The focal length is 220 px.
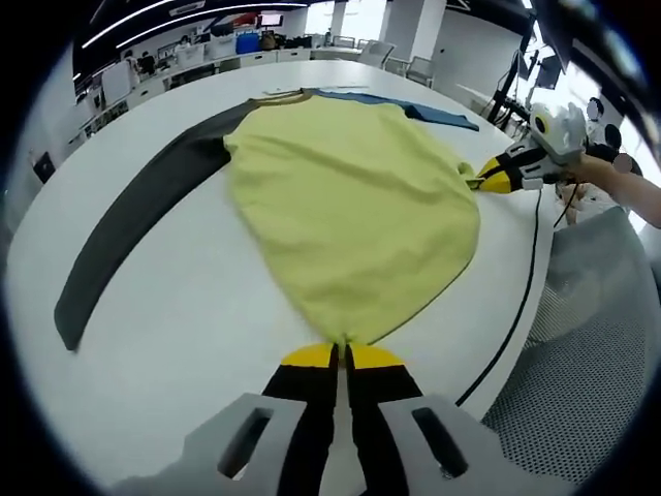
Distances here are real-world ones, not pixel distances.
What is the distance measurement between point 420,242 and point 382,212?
0.137 ft

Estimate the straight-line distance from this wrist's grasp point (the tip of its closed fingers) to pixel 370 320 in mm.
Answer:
23

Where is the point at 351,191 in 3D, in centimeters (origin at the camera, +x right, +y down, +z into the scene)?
(1.0, -5.3, 19.4)

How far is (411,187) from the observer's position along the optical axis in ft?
0.670

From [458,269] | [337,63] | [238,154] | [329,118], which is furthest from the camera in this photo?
[337,63]

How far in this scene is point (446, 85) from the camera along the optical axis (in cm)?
332.0

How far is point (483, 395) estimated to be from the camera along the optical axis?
0.105 meters

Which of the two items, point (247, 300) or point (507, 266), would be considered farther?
point (507, 266)

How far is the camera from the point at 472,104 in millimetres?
1514

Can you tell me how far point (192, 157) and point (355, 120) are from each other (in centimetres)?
24.3

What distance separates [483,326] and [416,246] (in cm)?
8.6

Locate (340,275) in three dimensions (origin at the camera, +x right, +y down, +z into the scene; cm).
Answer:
(0.0, 1.7, 14.4)

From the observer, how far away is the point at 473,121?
19.72 inches

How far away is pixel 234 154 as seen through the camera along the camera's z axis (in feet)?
0.632

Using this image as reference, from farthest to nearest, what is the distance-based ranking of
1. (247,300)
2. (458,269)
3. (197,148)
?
(197,148) > (458,269) > (247,300)

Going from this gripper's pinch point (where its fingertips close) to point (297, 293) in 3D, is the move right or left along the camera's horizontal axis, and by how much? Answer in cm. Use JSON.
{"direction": "left", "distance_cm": 2.4}

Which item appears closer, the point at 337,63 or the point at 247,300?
the point at 247,300

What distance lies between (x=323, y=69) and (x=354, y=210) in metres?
0.780

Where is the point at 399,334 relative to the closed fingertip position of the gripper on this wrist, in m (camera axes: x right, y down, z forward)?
(0.040, 0.003, 0.004)

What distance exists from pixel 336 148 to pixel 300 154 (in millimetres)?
44

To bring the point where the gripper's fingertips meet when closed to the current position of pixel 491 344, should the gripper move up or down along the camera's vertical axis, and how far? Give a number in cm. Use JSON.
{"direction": "down", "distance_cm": 2.3}

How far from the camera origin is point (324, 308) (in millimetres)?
130

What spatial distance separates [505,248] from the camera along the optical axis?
0.189m

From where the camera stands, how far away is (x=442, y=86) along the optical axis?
3.410 m

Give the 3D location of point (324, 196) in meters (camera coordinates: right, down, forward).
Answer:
(-0.013, -0.046, 0.185)

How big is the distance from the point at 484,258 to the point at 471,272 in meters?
0.029
